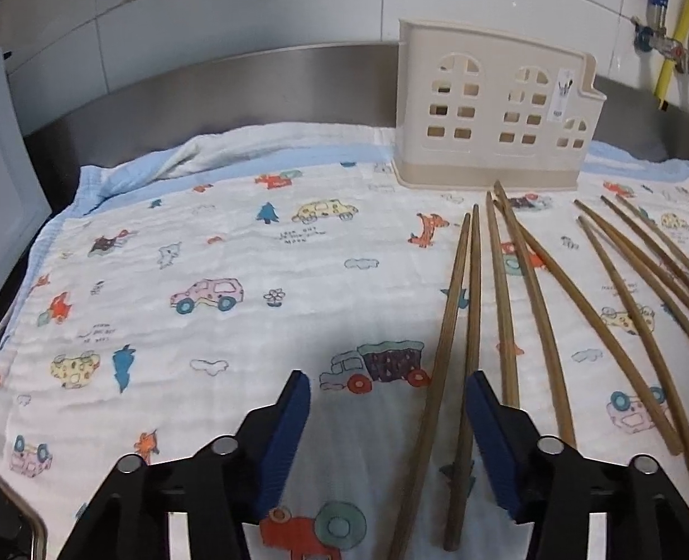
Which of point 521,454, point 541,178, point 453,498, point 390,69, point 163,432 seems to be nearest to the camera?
point 521,454

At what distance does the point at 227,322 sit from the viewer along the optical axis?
193 mm

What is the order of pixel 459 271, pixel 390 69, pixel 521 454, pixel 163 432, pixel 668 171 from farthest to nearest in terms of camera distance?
pixel 668 171 > pixel 390 69 > pixel 459 271 > pixel 163 432 > pixel 521 454

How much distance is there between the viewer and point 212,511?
5.5cm

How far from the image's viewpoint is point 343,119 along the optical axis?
13.62 inches

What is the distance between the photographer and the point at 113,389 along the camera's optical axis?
0.527ft

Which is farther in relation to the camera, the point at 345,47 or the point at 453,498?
the point at 345,47

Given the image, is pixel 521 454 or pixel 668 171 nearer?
pixel 521 454

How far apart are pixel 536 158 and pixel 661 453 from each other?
25.6 cm

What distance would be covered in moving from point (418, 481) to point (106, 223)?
0.349m

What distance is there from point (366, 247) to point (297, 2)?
280 millimetres

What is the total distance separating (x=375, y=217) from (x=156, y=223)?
0.194 metres

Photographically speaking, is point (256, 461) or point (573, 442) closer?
point (256, 461)

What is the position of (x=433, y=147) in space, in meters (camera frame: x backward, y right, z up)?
(-0.260, 0.070, 0.109)

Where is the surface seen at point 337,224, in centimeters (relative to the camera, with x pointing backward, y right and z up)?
(-25.2, -0.5, 4.1)

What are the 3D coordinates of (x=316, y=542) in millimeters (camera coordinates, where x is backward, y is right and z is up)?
(-109, -15, -105)

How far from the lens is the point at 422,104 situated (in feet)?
0.767

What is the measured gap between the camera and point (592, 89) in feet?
0.754

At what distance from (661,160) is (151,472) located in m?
0.725

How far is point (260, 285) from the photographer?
212 millimetres

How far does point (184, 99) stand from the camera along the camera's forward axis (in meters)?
0.308

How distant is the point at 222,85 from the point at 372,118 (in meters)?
0.168

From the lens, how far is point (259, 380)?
0.165 m
